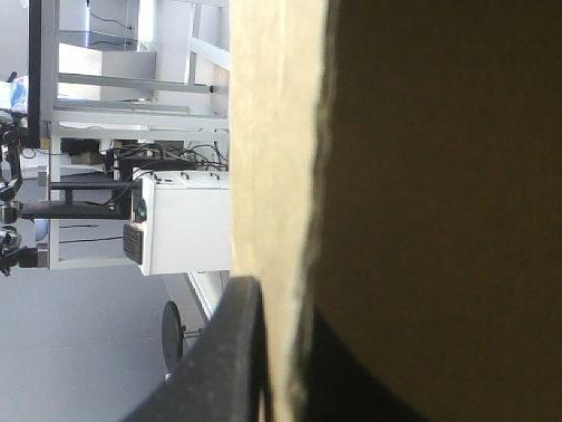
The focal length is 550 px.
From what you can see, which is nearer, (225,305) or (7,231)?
(225,305)

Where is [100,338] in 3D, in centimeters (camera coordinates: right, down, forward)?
(-101.1, 71.4, 314.1)

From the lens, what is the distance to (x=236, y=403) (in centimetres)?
7.3

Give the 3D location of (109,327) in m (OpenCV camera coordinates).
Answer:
(-0.986, 0.669, 3.217)

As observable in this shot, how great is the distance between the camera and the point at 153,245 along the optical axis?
2.54m

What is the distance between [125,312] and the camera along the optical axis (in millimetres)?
3350

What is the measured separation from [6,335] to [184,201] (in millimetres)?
1286

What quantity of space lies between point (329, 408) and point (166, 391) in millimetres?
22

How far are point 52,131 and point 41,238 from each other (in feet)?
2.05

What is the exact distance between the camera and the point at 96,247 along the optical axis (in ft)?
10.27

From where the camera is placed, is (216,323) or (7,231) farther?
(7,231)

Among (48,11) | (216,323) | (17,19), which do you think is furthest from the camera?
(17,19)

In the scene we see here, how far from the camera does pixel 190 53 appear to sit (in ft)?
12.42

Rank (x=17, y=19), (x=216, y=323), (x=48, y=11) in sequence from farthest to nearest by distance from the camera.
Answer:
1. (x=17, y=19)
2. (x=48, y=11)
3. (x=216, y=323)

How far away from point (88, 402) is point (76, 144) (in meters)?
1.31

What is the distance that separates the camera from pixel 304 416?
0.07m

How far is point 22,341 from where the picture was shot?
2961 millimetres

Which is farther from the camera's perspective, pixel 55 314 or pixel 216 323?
pixel 55 314

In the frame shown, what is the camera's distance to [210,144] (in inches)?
124.16

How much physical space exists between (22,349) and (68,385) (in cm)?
31.9

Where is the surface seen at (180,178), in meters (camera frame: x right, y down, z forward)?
(-0.479, -0.156, 2.594)

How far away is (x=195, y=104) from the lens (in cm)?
382.3

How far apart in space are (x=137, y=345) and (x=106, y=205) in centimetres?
88.3
